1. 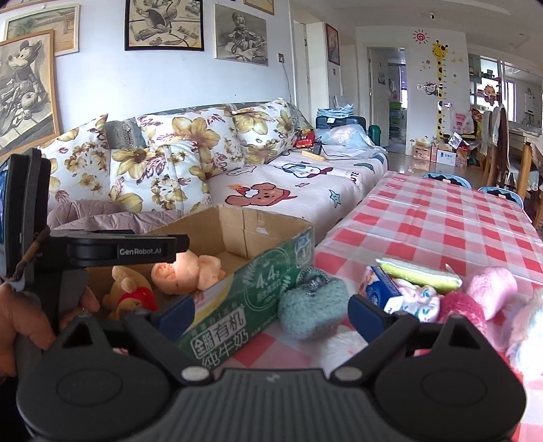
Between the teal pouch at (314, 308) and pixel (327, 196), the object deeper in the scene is pixel (327, 196).
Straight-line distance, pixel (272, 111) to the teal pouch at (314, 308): 5 ft.
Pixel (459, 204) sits 2 ft from the camera.
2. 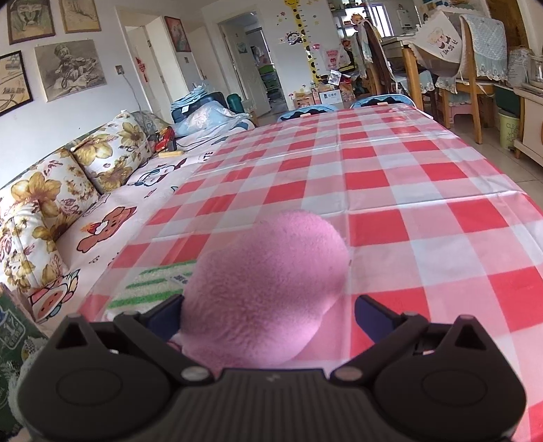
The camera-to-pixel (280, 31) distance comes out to 11 ft.
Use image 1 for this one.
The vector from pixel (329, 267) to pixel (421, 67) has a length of 14 ft.
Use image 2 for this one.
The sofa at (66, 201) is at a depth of 3 ft.
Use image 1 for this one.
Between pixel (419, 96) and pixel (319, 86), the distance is 6 ft.
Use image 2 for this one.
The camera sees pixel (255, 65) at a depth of 14 ft.
